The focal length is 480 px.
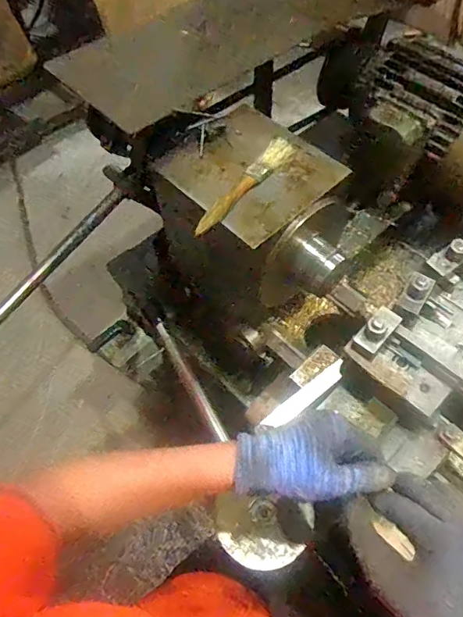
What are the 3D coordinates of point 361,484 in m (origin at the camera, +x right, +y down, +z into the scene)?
(0.102, 0.137, 0.372)

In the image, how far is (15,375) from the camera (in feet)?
5.120

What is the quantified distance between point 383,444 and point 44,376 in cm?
121.5

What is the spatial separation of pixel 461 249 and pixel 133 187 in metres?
0.422

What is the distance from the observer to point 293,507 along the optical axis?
1.555 ft

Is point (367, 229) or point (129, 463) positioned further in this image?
point (367, 229)

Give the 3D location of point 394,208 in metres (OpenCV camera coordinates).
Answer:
(0.268, -0.165, 0.774)

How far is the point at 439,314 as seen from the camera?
1.773 ft

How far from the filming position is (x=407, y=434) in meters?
0.532

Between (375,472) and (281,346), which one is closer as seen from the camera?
(375,472)

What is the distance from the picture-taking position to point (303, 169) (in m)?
0.539

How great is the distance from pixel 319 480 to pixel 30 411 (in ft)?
4.302

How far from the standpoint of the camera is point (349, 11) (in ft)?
2.688

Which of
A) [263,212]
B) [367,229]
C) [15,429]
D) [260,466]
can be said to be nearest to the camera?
[260,466]

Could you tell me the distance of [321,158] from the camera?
540mm

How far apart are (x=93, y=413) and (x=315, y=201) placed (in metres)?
1.190

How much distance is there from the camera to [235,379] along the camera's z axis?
75.8 centimetres

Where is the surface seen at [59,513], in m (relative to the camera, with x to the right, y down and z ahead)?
(-0.134, 0.160, 0.376)

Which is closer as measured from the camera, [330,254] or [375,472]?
[375,472]

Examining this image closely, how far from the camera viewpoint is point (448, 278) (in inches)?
21.46

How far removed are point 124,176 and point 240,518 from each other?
45.2cm

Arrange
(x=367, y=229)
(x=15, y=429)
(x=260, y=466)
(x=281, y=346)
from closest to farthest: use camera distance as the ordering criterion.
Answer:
(x=260, y=466)
(x=281, y=346)
(x=367, y=229)
(x=15, y=429)

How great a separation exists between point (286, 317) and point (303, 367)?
0.095 m
